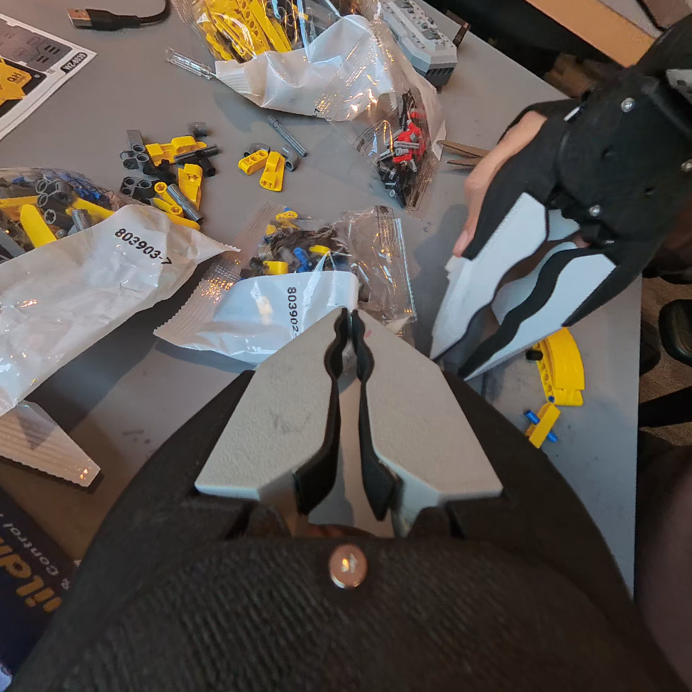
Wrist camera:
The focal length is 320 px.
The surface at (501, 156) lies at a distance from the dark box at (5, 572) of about 27 centimetres.
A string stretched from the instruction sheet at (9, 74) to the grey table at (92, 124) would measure 6 centimetres.
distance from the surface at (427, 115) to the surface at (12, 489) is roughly 35 centimetres
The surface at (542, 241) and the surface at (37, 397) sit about 25 centimetres from each other.
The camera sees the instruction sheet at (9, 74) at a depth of 21 centimetres.
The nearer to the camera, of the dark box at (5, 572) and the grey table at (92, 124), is the dark box.
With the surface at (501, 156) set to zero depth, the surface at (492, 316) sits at 7 centimetres.
